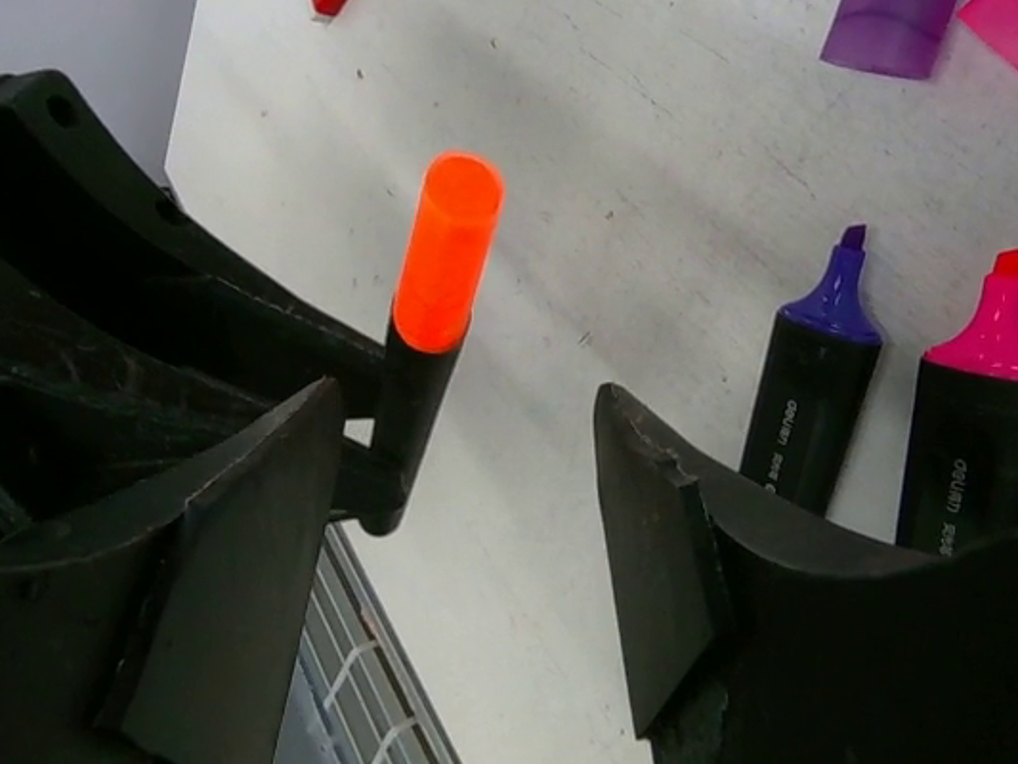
Prompt: In the real world, how wide is the orange highlighter at pixel 463,186?
Response: ~1.5 cm

Prompt: The orange highlighter at pixel 463,186 to the pink highlighter at pixel 988,392, how far?
Response: ~12.0 cm

